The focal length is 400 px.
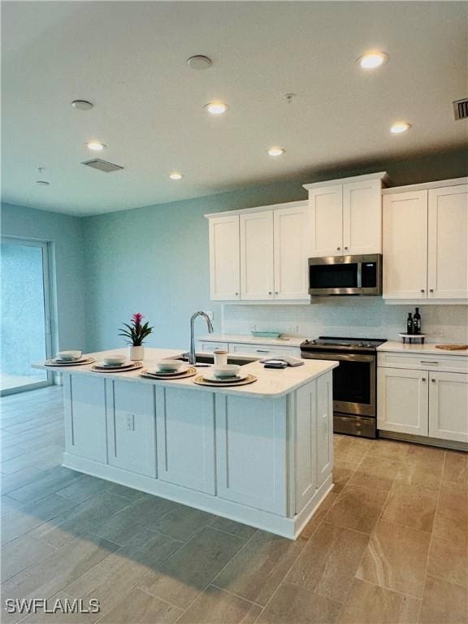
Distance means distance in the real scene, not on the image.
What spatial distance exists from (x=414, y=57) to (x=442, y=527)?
2.74 metres

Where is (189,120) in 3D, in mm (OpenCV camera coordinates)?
(-336, -1452, 3016)

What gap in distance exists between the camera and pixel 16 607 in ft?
5.94

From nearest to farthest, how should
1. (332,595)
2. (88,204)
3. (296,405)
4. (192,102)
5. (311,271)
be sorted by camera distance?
(332,595), (296,405), (192,102), (311,271), (88,204)

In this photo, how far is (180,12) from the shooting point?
185 centimetres

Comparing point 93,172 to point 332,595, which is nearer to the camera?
point 332,595

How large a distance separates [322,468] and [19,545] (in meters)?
1.90

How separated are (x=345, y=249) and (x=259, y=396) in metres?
2.47

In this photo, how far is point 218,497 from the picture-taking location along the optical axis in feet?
8.28

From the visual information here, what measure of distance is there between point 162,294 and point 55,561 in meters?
4.10

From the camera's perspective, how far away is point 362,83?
2.51 meters

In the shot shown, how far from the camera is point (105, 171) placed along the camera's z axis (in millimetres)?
4281

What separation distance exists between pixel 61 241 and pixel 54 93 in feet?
13.5

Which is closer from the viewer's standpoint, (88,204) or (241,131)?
(241,131)

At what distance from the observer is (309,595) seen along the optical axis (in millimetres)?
1840

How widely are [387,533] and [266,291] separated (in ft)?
9.15

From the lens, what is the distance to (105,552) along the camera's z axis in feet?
7.12

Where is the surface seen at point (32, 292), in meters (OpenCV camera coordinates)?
(-3.13, -0.31, 6.16)

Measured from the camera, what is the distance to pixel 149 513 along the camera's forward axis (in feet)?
8.41

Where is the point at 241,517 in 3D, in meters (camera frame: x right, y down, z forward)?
(0.05, 1.25, 2.43)

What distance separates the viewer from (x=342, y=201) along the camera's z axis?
157 inches

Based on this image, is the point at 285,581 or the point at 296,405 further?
the point at 296,405

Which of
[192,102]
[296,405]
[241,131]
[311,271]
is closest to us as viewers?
[296,405]
